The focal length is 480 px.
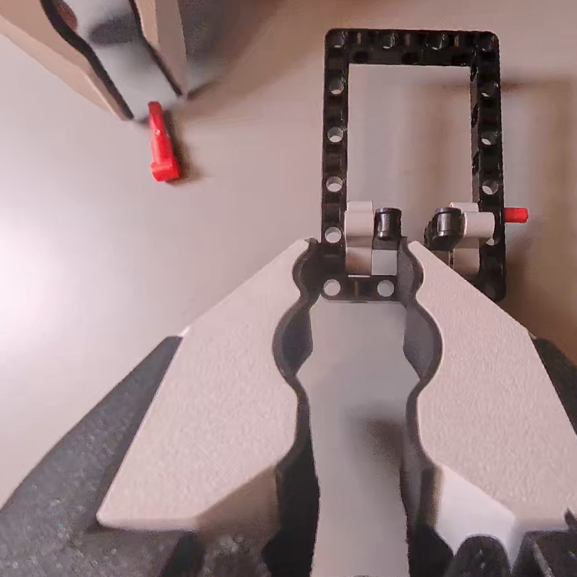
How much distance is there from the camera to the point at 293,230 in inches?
6.94

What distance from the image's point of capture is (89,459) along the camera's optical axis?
0.076 m

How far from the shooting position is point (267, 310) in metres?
0.103

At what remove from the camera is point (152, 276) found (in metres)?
0.185

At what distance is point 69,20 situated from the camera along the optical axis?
0.189m

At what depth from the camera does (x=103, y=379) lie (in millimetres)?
181

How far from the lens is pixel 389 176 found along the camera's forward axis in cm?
17.2

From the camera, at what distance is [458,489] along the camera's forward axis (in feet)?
0.213

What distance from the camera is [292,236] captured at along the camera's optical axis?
0.577ft

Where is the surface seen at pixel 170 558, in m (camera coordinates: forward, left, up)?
(0.062, 0.014, -0.033)
